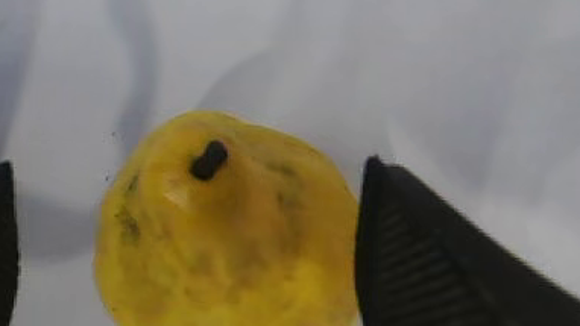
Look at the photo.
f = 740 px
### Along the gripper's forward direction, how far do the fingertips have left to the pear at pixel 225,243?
0.028 meters.

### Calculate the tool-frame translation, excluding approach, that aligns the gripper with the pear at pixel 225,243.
0.009 meters to the right; 0.029 meters down.

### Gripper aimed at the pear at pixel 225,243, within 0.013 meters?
No.

